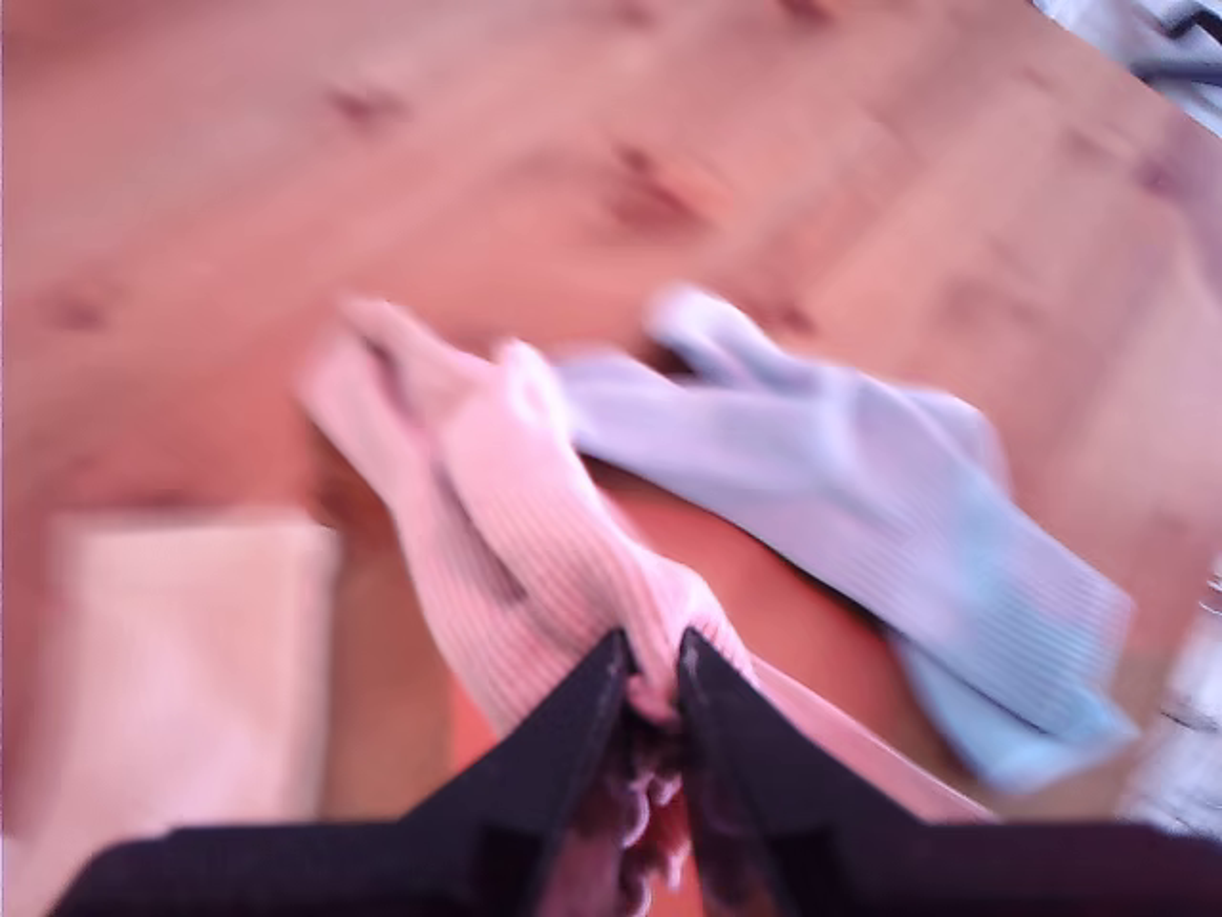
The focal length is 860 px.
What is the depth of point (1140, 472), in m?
0.394
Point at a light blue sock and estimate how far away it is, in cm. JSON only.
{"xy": [867, 478], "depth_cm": 31.1}
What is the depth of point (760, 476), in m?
0.307
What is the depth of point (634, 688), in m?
0.117
